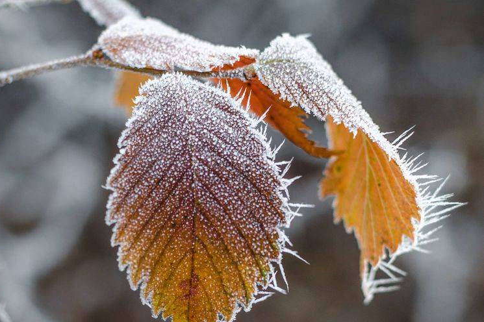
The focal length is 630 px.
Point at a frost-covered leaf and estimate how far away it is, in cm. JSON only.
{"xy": [360, 166], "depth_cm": 12.5}
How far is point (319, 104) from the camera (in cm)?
10.4
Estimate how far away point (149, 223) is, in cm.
10.7
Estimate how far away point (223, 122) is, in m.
0.106
